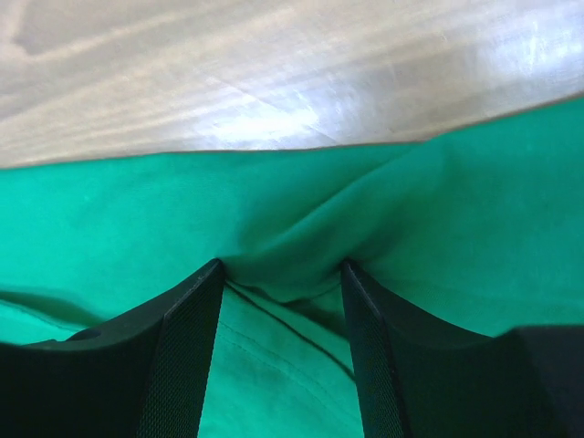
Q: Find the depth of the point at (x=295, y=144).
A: Close to 14.5 cm.
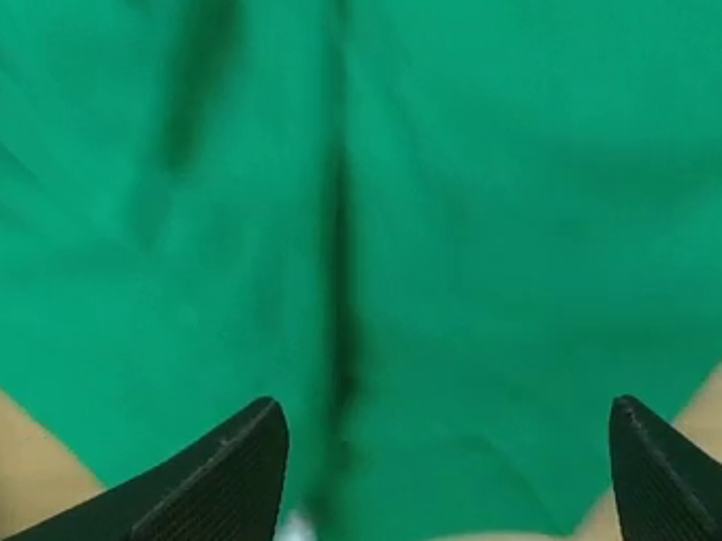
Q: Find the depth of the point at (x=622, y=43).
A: Close to 20.7 cm.
